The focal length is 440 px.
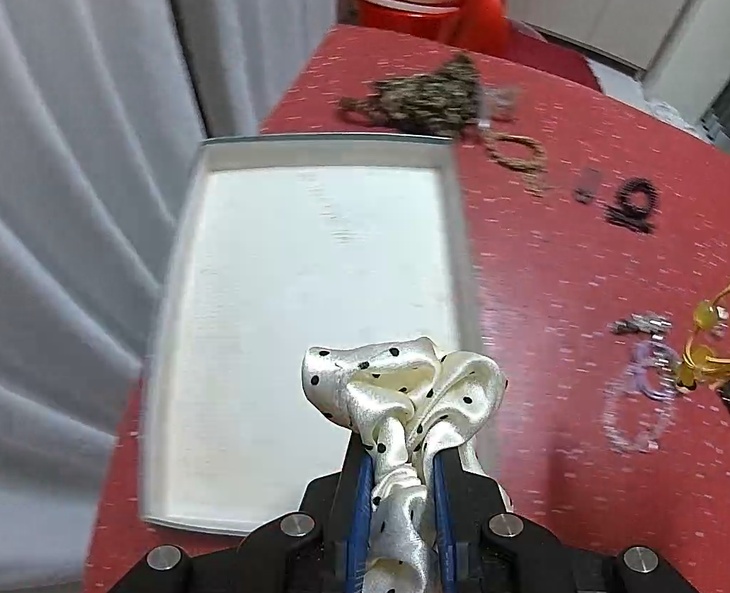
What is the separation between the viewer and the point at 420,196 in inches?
14.05

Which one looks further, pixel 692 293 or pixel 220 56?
pixel 220 56

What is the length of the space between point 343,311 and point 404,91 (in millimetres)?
226

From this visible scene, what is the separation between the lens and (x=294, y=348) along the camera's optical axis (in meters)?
0.292

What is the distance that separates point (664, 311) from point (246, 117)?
686mm

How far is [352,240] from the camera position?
1.093ft

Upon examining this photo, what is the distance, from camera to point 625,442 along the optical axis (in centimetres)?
27.0

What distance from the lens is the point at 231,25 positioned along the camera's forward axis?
21.06 inches

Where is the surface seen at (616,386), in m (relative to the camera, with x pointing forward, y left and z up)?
(0.291, -0.192, -0.067)

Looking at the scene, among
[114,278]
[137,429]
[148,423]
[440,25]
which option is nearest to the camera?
[148,423]

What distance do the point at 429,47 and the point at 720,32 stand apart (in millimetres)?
1497

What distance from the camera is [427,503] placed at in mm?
93

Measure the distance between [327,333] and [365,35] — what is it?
0.404 meters

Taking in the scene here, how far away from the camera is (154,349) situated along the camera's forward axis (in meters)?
0.265

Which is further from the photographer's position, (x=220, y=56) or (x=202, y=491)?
(x=220, y=56)

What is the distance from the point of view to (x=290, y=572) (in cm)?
6.6

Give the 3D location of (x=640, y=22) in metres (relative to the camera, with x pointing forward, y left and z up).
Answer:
(1.237, -1.058, 1.133)

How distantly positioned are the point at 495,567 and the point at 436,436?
0.042 m

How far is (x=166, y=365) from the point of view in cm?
27.7

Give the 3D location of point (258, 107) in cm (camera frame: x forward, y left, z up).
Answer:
(73.8, 20.1, 34.7)

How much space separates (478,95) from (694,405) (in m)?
0.354

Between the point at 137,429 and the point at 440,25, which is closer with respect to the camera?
the point at 137,429

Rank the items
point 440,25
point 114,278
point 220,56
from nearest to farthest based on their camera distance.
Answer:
1. point 114,278
2. point 220,56
3. point 440,25
